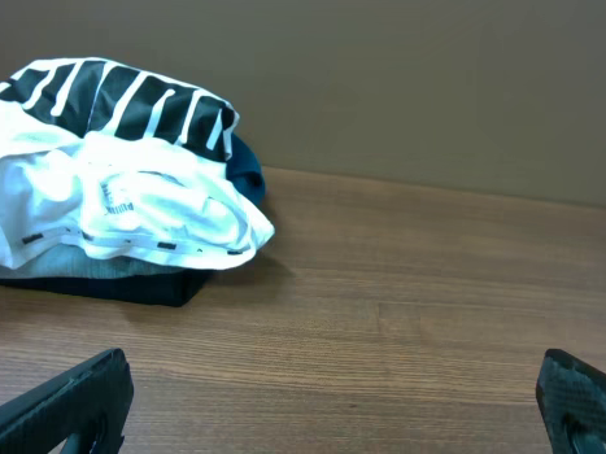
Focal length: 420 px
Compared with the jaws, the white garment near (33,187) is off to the left.
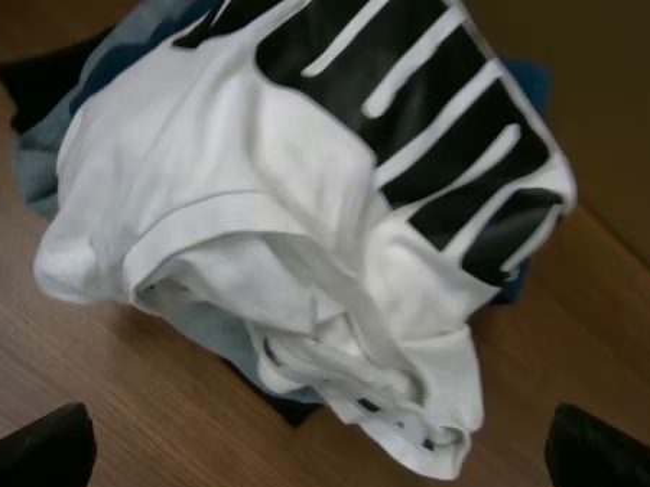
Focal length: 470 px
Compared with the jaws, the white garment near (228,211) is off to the left.
